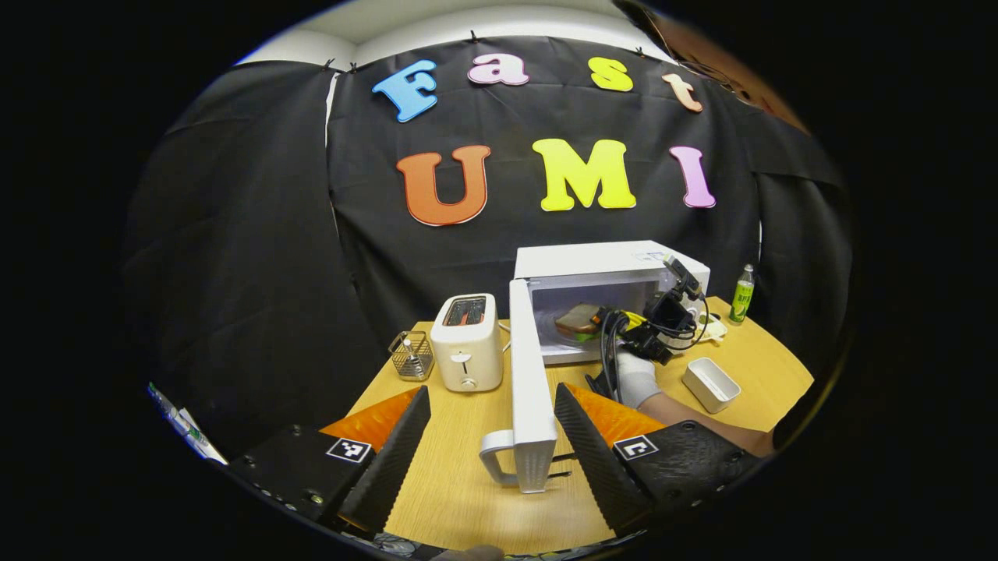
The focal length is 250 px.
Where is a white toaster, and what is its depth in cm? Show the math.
Location: (465, 341)
Edges: (433, 348), (500, 339)
Size in pixels = √((500 − 433)² + (348 − 339)²) = 68 px
Real size ≈ 12.2 cm
Distance = focal length × real size / size in pixels = 250 × 12.2 / 68 = 44.9 cm
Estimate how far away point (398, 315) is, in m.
0.835
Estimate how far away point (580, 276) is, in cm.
41.6
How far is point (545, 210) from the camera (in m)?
0.759
